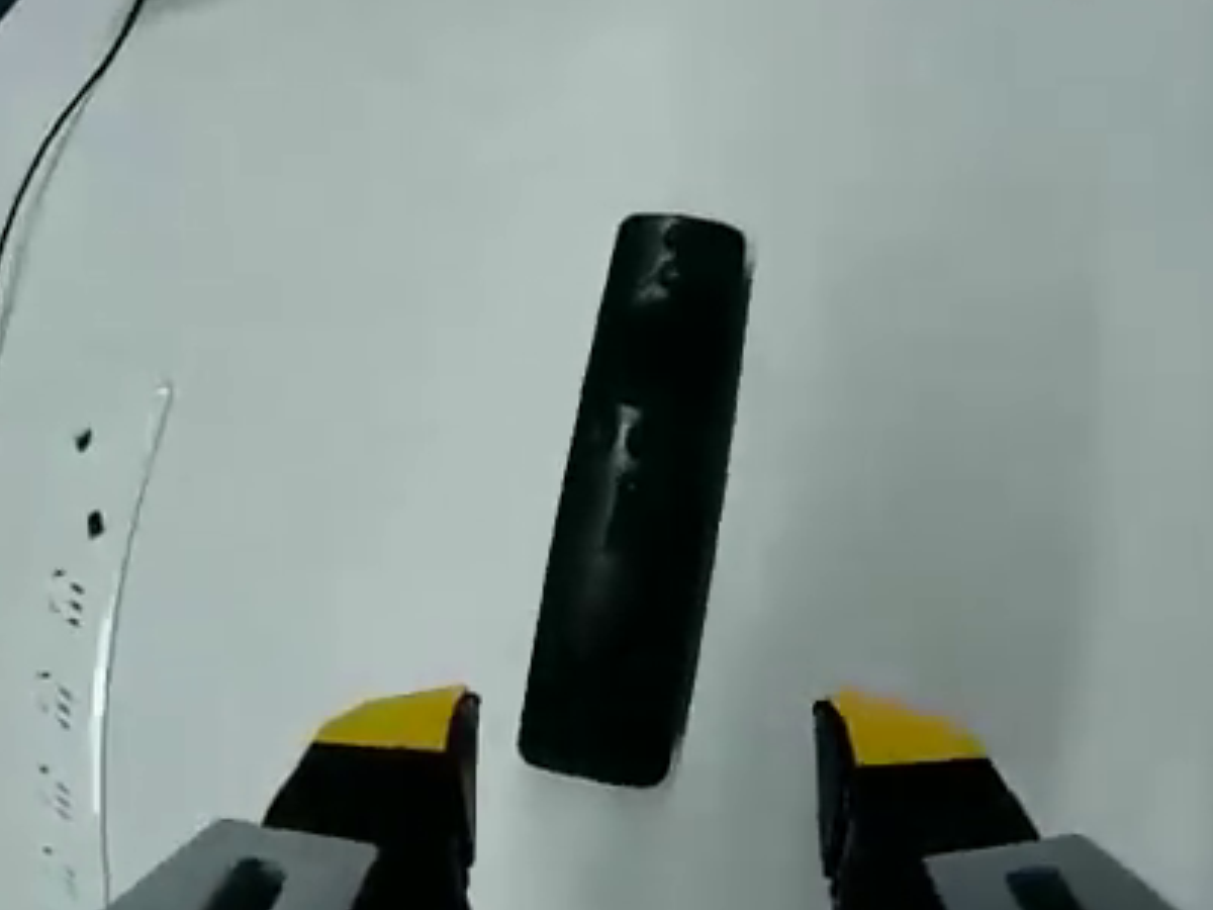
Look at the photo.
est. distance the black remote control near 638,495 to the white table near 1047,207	18.1cm
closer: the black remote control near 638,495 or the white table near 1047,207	the black remote control
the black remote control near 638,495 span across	4.0cm
